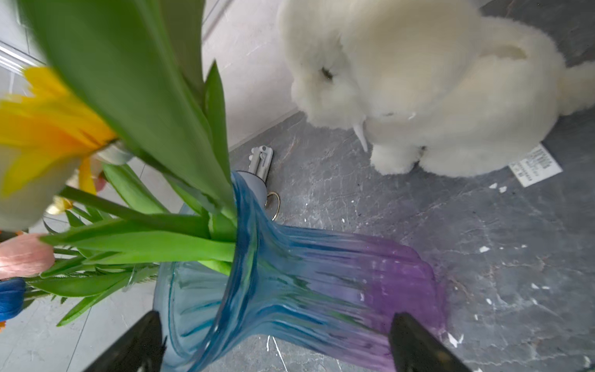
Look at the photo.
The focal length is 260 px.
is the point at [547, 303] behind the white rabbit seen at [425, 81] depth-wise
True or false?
True.
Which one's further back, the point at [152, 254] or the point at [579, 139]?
The point at [579, 139].
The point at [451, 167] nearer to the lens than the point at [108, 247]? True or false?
False.
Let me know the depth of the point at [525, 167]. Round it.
About 23 cm.
